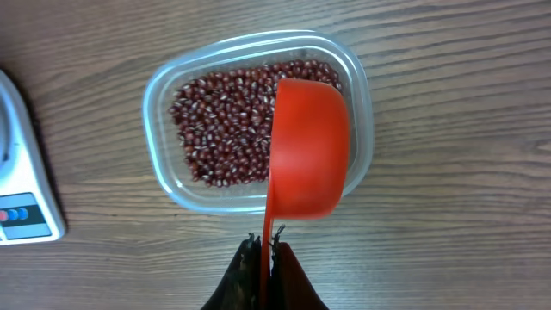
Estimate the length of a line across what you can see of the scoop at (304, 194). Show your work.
Real size ≈ 2.7 cm
Endpoints: (268, 191), (339, 197)
Size in the image = √((339 - 268)² + (197 - 191)²) = 71 px
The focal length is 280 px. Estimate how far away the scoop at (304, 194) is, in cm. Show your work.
Depth = focal length × real size / size in the image = 280 × 2.7 / 71 = 10.6 cm
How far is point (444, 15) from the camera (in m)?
0.220
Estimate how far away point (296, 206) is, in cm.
10.0
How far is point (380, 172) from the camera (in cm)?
25.1
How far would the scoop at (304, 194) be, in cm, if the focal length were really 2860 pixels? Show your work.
Depth = focal length × real size / size in the image = 2860 × 2.7 / 71 = 108.8 cm
